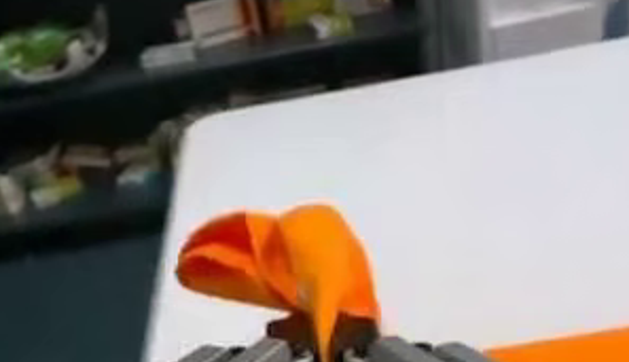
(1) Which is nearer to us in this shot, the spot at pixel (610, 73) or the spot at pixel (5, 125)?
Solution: The spot at pixel (610, 73)
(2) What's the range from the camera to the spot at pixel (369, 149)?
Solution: 548 mm
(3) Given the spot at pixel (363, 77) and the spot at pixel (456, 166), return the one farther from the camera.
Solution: The spot at pixel (363, 77)
